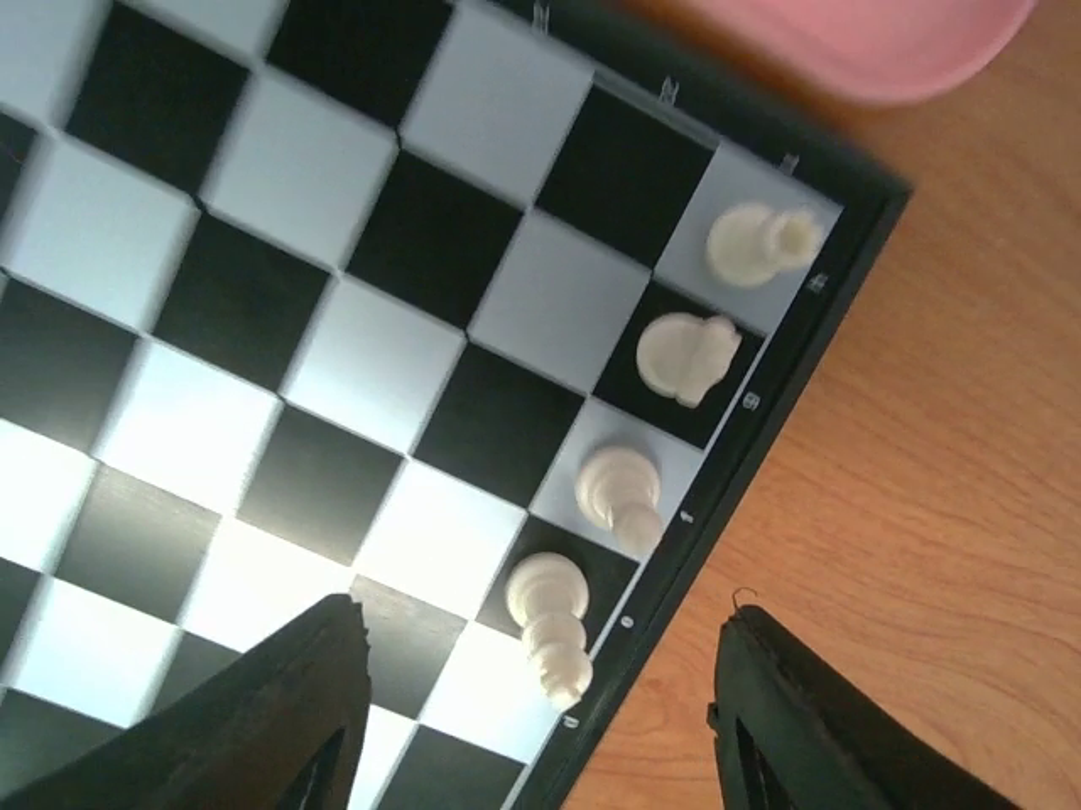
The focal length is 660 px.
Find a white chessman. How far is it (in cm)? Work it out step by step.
Position in the image: (755, 243)
Edge pixels: (765, 205), (765, 282)
Span in pixels = 282 - 205 = 77 px
Actual span ≈ 1.7 cm
Depth = focal length · actual span / span in pixels = 660 · 1.7 / 77 = 14.6 cm
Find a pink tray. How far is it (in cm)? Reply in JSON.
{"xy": [872, 51], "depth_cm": 15.9}
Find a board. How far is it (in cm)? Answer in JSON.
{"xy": [343, 257], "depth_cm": 14.6}
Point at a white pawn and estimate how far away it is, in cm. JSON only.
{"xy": [546, 586], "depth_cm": 15.3}
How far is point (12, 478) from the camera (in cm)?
15.0
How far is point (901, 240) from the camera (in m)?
0.17
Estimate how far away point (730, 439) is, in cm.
16.1
